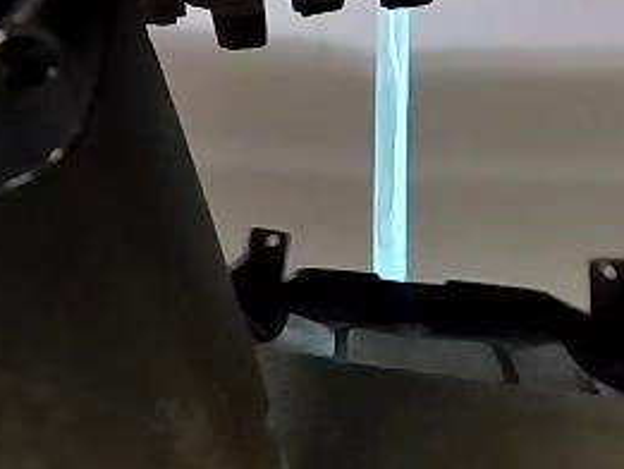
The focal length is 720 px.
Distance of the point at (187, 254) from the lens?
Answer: Close to 68 mm.
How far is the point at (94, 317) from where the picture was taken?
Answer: 62 mm or so.
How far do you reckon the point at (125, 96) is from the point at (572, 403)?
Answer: It comes to 93 mm.
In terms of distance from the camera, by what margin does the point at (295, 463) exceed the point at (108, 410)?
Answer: The point at (295, 463) sits 67 mm further back.
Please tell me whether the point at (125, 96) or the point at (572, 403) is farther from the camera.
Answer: The point at (572, 403) is the more distant one.
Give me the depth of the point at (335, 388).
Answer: 133 mm or so.
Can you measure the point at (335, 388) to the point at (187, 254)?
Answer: ~71 mm
